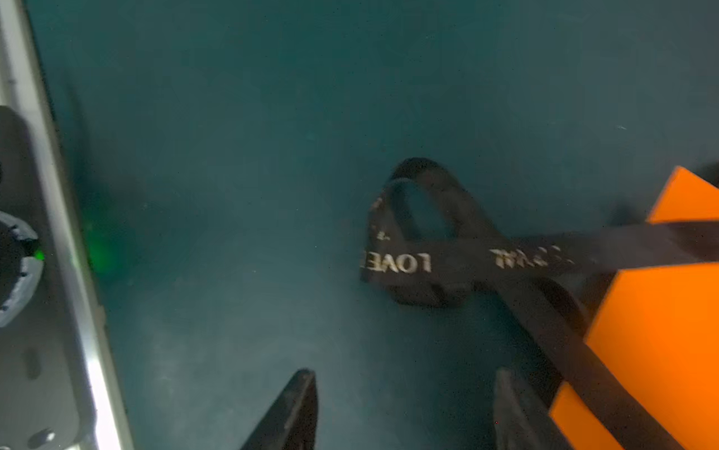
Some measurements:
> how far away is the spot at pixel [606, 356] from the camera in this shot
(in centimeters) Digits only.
23.8
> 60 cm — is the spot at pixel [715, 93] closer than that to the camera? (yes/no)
Yes.
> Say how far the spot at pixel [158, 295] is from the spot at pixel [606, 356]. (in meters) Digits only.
0.283
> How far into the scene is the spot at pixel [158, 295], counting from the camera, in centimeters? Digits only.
24.7
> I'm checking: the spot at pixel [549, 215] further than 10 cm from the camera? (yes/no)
Yes.
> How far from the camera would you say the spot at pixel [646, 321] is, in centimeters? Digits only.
23.6
